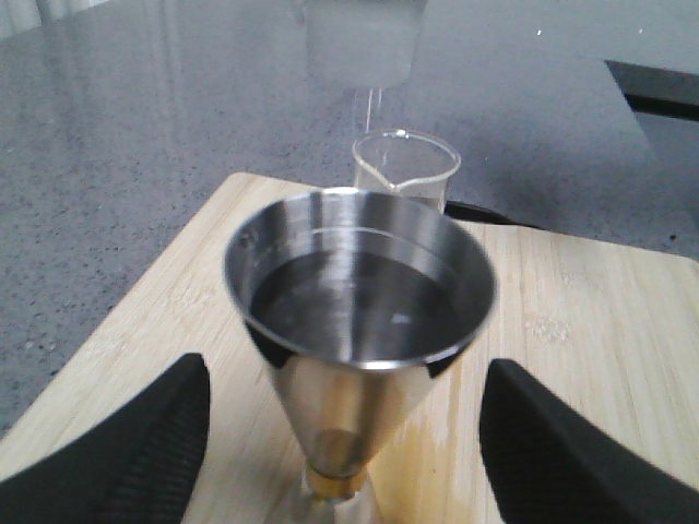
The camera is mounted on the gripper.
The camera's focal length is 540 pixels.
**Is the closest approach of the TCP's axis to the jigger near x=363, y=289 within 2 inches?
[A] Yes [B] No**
A

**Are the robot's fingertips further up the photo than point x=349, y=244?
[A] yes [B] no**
B

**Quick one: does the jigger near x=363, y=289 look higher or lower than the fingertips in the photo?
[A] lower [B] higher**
B

